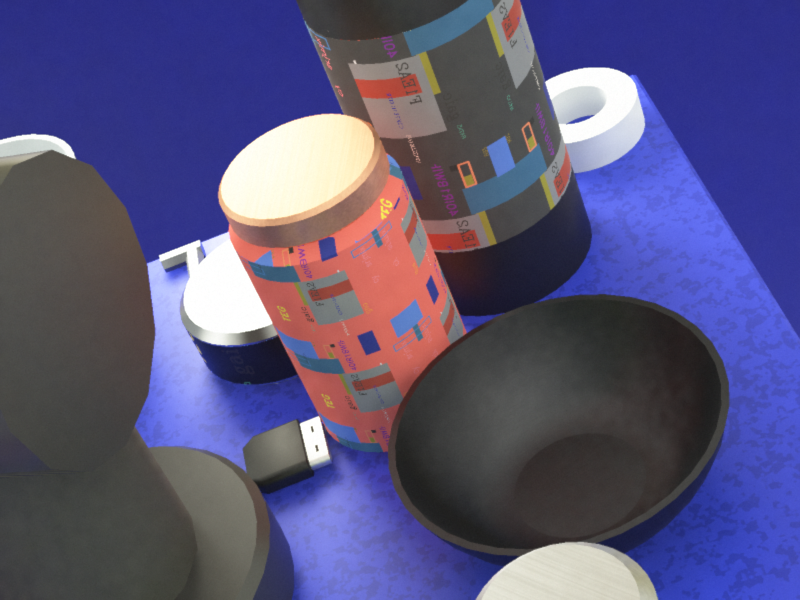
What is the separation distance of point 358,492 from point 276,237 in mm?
128

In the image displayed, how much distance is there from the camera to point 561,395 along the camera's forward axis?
653mm

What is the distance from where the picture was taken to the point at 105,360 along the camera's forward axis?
53.7 cm

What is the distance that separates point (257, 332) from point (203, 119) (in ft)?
5.70

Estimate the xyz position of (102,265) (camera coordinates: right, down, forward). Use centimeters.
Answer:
(-10.2, -1.2, 54.1)

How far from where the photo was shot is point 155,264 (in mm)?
838

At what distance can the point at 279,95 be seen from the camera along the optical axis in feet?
7.83

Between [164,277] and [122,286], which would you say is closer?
[122,286]

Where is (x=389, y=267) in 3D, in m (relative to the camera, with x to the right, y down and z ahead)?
(-0.004, -0.013, 0.615)

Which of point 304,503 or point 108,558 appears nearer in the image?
point 108,558

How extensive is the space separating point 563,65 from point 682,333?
162.7cm

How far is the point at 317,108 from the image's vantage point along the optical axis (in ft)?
7.63

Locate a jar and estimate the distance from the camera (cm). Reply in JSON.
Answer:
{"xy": [340, 269], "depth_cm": 60.4}

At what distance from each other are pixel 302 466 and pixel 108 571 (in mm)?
121

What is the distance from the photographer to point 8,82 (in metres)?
2.71

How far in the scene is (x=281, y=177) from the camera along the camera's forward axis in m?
0.61

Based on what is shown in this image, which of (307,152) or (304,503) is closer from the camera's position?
(307,152)

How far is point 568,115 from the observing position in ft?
2.66

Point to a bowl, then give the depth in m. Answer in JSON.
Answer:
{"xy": [561, 427], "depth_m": 0.649}
